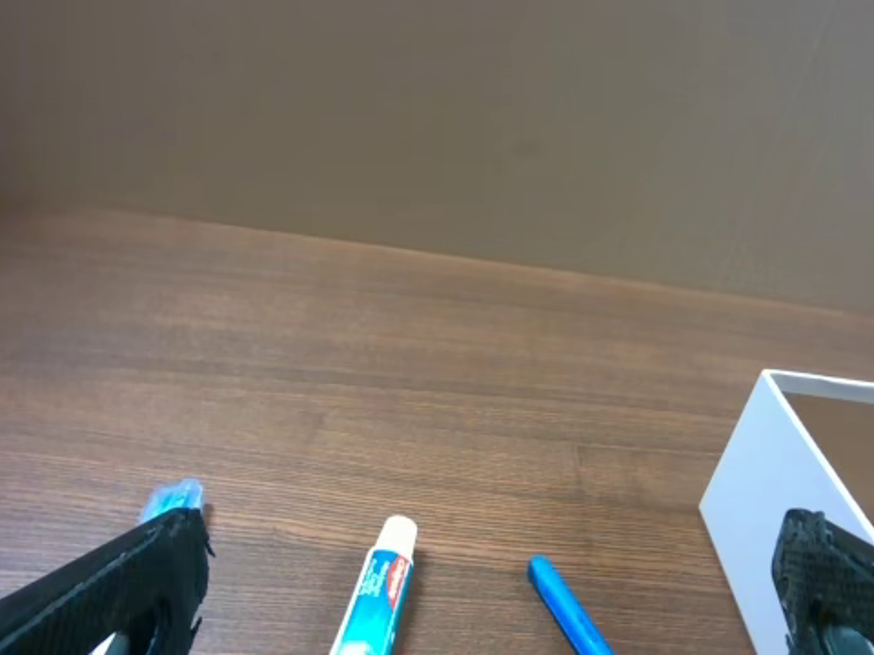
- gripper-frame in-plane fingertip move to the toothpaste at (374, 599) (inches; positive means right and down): (-2.0, 5.5)
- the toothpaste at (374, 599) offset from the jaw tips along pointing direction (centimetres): 10.1
